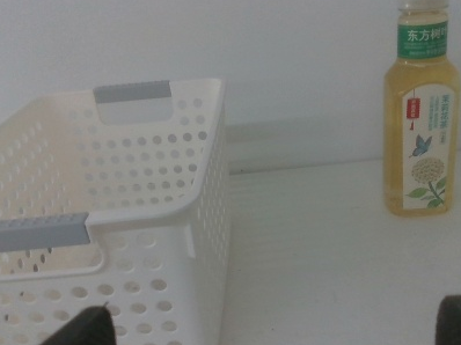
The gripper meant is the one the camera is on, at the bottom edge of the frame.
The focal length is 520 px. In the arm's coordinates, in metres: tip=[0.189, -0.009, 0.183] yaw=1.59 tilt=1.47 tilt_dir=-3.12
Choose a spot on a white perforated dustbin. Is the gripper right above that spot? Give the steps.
White perforated dustbin: at (75, 274)
Going straight down, the gripper lands: below the image
Gap right in the image ≈ -0.108 m
Gap up in the image ≈ 0.143 m
Image right, in the arm's axes = (cos(yaw), sin(yaw)) = (cos(1.59), sin(1.59)) = (-0.019, 1.000)
Image up, in the arm's axes = (-sin(yaw), cos(yaw)) = (-1.000, -0.019)
Move = gap right * image right + gap up * image up = -0.108 * (-0.019, 1.000) + 0.143 * (-1.000, -0.019) = (-0.141, -0.111) m
New position = tip + move = (0.189, -0.009) + (-0.141, -0.111) = (0.048, -0.120) m
Length of the move = sqrt((-0.141)^2 + (-0.111)^2) = 0.179 m
Lined up (within 0.02 m)? 0.179 >= 0.02, so no
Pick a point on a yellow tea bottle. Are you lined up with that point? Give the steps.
Yellow tea bottle: at (422, 107)
Going straight down, the gripper lands: below the image
Gap right in the image ≈ 0.132 m
Gap up in the image ≈ 0.338 m
Image right, in the arm's axes = (cos(yaw), sin(yaw)) = (cos(1.59), sin(1.59)) = (-0.019, 1.000)
Image up, in the arm's axes = (-sin(yaw), cos(yaw)) = (-1.000, -0.019)
Move = gap right * image right + gap up * image up = 0.132 * (-0.019, 1.000) + 0.338 * (-1.000, -0.019) = (-0.341, 0.126) m
New position = tip + move = (0.189, -0.009) + (-0.341, 0.126) = (-0.152, 0.117) m
Length of the move = sqrt((-0.341)^2 + 0.126^2) = 0.364 m
Lined up (within 0.02 m)? 0.364 >= 0.02, so no
